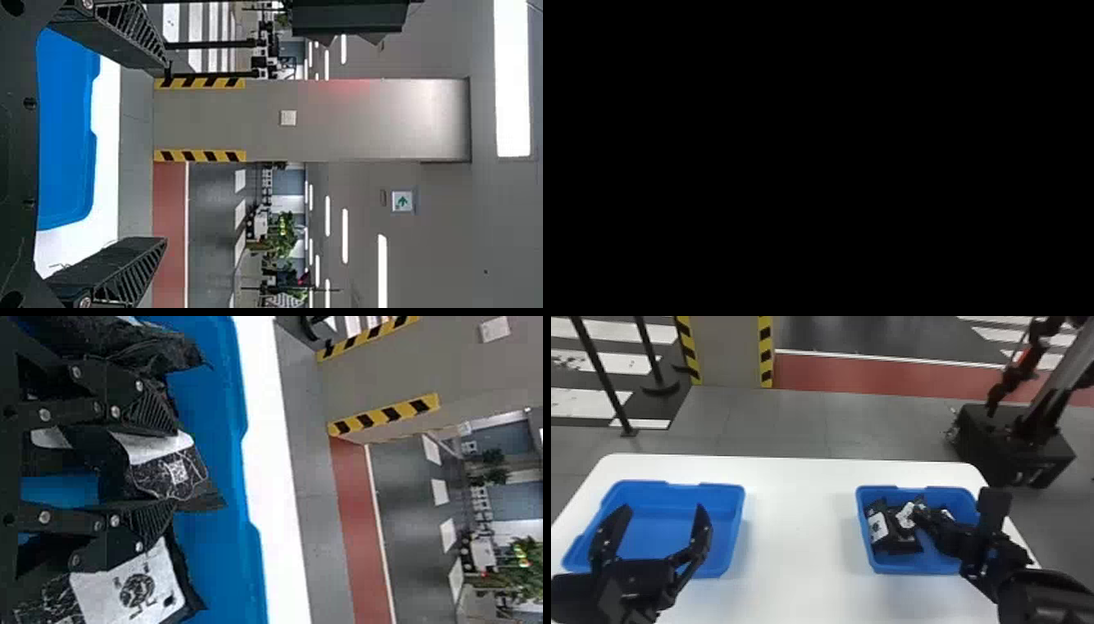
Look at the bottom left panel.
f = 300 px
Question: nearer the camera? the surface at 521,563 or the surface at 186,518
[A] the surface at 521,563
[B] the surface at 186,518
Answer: B

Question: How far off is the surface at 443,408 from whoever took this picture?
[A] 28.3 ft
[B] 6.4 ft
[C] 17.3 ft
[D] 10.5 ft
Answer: B

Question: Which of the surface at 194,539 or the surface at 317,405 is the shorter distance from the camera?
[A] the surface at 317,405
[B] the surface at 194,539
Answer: B

